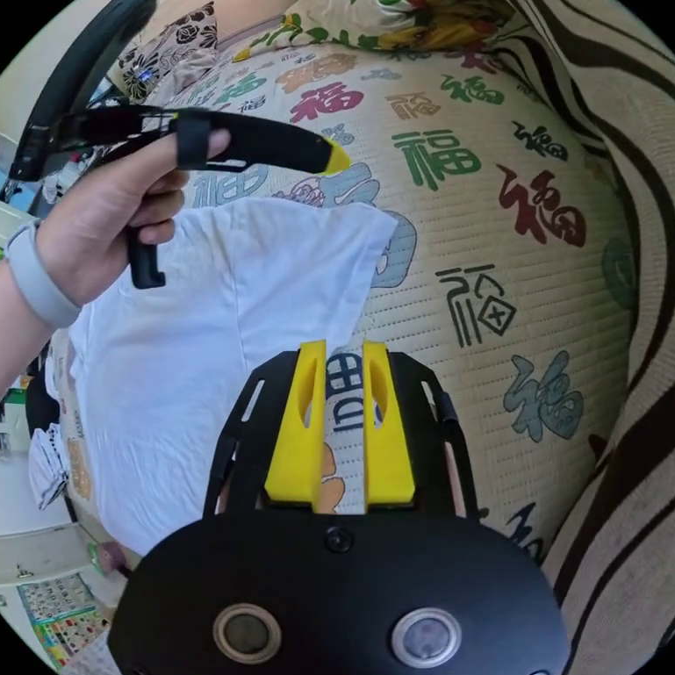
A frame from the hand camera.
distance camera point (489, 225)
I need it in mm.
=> Roughly 250mm
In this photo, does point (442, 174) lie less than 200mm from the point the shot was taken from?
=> No
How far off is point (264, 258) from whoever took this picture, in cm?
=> Roughly 30.8cm
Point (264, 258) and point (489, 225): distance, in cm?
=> Roughly 28.7cm
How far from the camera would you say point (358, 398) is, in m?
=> Roughly 0.250m
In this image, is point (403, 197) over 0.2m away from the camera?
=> Yes
